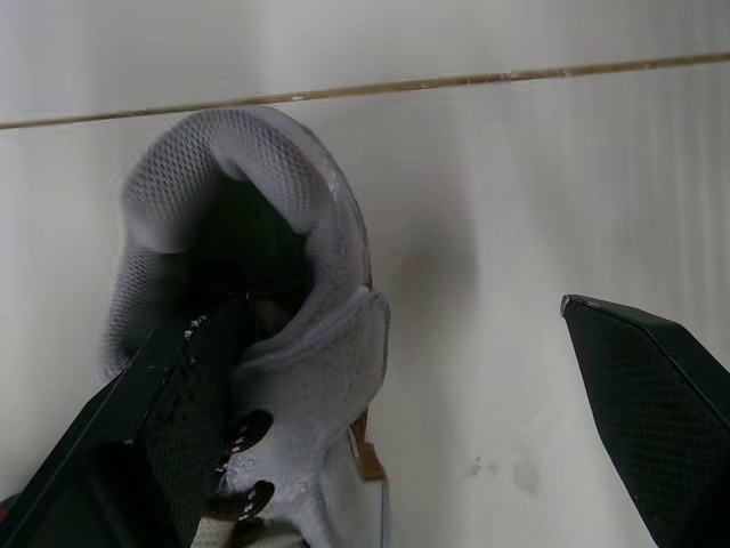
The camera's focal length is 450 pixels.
Would the spot at (481, 412) be farther from the viewpoint than the spot at (576, 328)? Write 1 for yes and 0 for no. Answer: 1
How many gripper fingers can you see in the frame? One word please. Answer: Two
I'm checking: the grey shoe at pixel (309, 378) further than 4 cm from the camera? Write 1 for yes and 0 for no. Answer: 1
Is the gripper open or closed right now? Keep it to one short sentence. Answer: The gripper is open.
how far is the spot at (403, 89) from the grey shoe at pixel (309, 378) in real life
Roughly is fine. Answer: 9 cm
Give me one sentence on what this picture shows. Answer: A wrist camera view of a grey mesh shoe on a pale surface with a thin brownish seam, with dark gripper fingers at the sides.
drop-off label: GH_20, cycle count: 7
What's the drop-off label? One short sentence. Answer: The drop-off label is GH_20.
